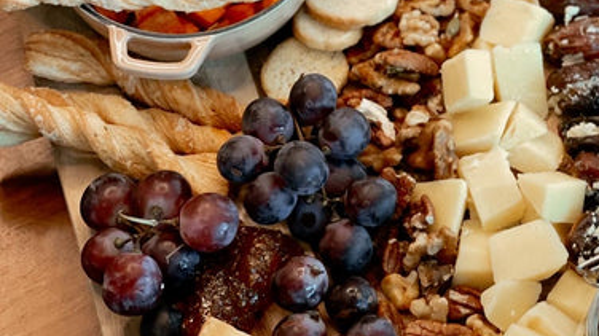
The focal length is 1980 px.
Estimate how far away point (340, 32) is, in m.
0.972
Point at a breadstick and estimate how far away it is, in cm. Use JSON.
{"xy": [104, 72], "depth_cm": 96.3}
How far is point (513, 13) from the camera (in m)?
0.975
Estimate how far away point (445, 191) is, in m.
0.914
